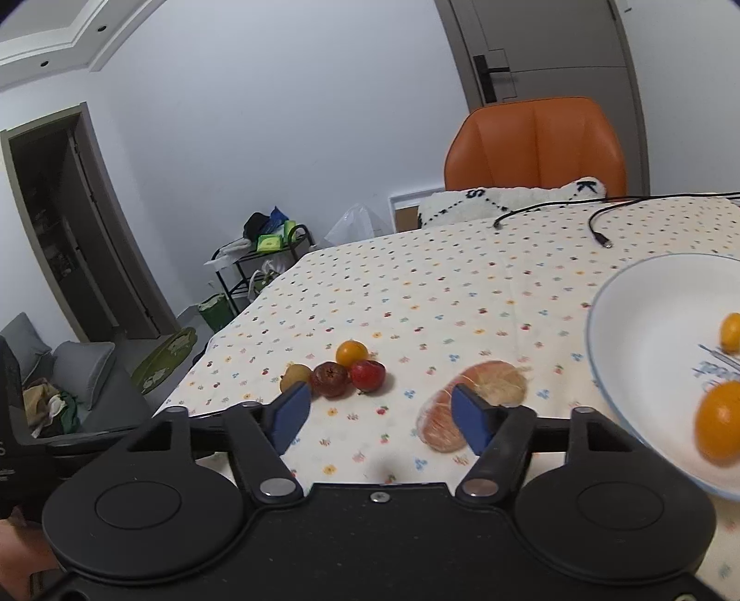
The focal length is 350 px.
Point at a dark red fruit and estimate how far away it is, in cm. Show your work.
Location: (368, 374)
Edges: (350, 376), (385, 376)
Size in pixels = 385 - 350 = 35 px
Physical size: about 2.4 cm
Depth = focal length * physical size / size in pixels = 350 * 2.4 / 35 = 24.0 cm
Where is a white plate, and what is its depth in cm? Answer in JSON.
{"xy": [653, 315], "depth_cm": 18.7}
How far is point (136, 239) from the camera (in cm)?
213.5
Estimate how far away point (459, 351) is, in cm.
25.0
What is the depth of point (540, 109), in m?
0.724
